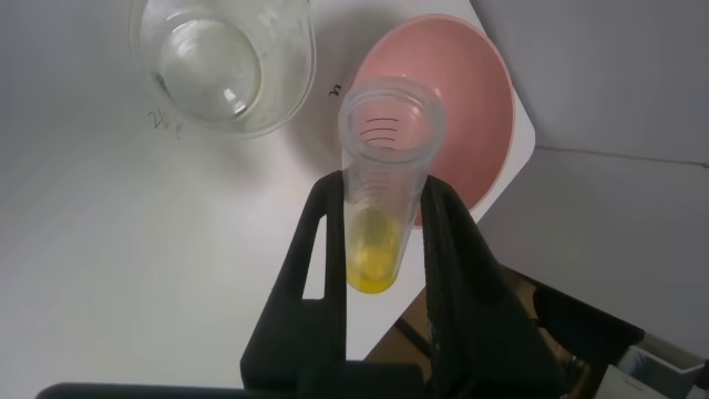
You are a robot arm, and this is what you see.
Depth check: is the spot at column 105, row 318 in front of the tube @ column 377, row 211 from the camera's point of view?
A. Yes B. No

B. No

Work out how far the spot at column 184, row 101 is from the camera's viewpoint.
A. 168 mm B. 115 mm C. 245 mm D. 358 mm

C. 245 mm

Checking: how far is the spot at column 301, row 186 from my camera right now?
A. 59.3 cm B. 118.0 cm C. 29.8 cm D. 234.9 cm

C. 29.8 cm

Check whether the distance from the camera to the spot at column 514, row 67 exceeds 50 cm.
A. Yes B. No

B. No

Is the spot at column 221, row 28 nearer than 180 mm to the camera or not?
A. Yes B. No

B. No

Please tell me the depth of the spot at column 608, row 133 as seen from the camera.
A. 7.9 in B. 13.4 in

B. 13.4 in

